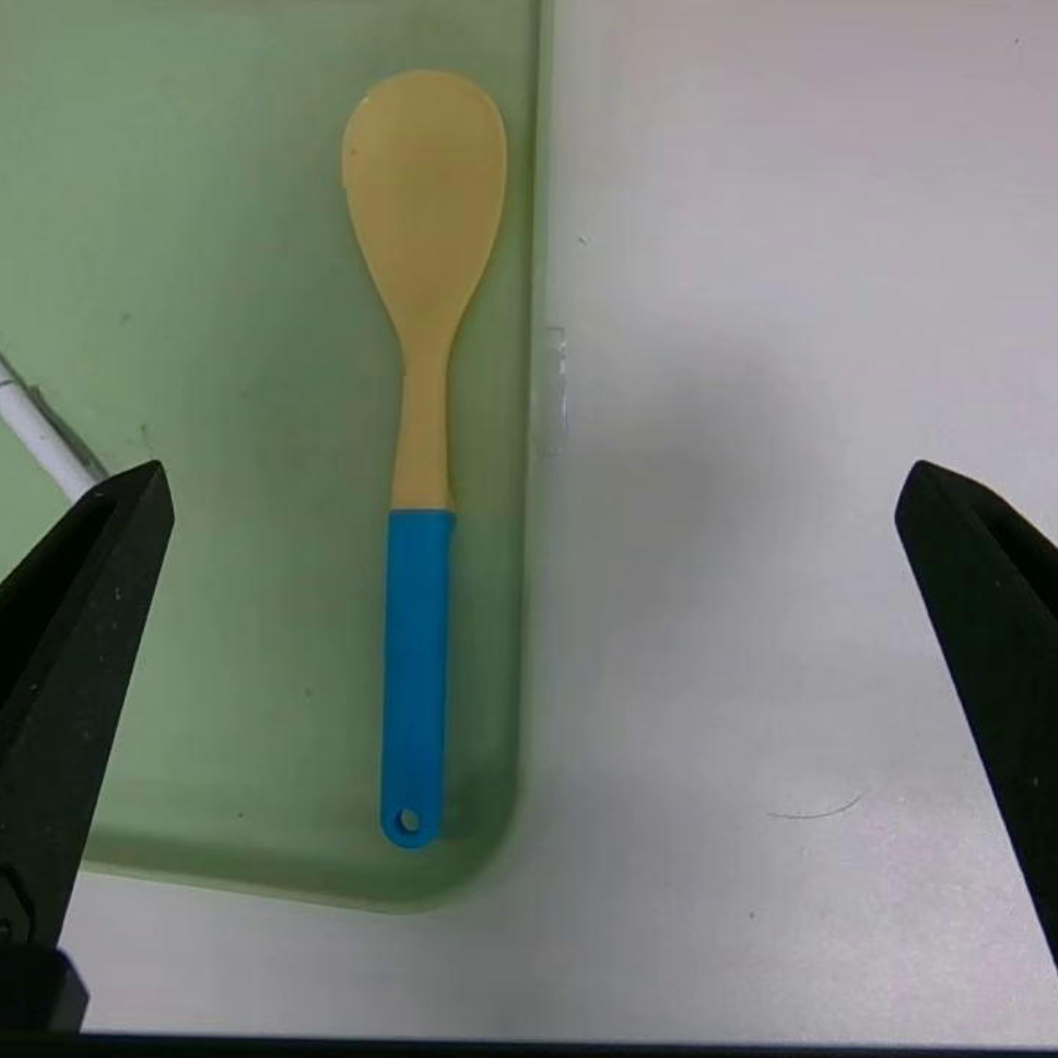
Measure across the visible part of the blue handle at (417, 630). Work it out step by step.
Physical size ≈ 7.7 cm
Edge pixels: (408, 847), (422, 511)
Size in the image = √((422 - 408)² + (847 - 511)²) = 336 px
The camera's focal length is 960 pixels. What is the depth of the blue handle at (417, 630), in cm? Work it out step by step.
Depth = focal length × physical size / size in the image = 960 × 7.7 / 336 = 22.0 cm
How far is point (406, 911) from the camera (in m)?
0.23
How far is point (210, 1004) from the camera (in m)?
0.25
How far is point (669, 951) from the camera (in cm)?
22.3
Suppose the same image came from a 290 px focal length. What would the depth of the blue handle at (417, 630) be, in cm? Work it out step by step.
Depth = focal length × physical size / size in the image = 290 × 7.7 / 336 = 6.6 cm
